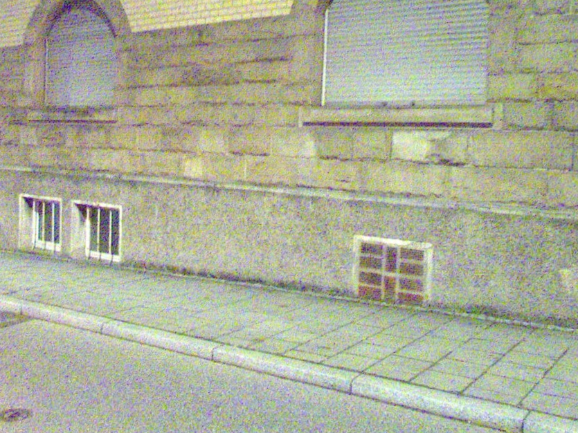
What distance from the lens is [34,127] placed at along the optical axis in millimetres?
9509

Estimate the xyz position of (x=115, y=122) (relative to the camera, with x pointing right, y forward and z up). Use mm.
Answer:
(-2222, 8599, 1154)

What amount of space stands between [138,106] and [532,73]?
4.55 meters

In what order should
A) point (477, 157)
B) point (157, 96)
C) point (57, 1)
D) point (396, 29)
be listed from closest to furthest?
point (477, 157) → point (396, 29) → point (157, 96) → point (57, 1)

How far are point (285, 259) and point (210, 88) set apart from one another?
6.77ft

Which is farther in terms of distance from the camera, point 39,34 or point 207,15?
point 39,34

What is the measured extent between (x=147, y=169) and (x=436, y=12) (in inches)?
150

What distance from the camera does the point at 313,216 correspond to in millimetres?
7056

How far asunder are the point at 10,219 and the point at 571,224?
294 inches

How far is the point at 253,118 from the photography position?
7443 mm

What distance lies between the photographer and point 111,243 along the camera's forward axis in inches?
370

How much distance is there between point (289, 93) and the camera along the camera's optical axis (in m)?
7.18

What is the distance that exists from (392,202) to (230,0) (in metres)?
2.85

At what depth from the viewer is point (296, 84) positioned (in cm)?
710

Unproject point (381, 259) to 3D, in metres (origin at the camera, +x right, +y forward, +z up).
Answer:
(0.83, 6.74, -0.38)

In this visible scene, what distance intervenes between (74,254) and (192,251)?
7.02 ft

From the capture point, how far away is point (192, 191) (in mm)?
7908

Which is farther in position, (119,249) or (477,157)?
(119,249)

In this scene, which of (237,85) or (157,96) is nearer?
(237,85)

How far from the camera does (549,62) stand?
5.89m

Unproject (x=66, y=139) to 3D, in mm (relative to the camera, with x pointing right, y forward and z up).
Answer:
(-3049, 9120, 1014)

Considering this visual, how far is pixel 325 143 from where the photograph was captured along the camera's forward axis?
7007 mm

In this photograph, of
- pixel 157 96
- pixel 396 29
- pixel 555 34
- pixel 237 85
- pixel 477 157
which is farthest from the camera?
pixel 157 96
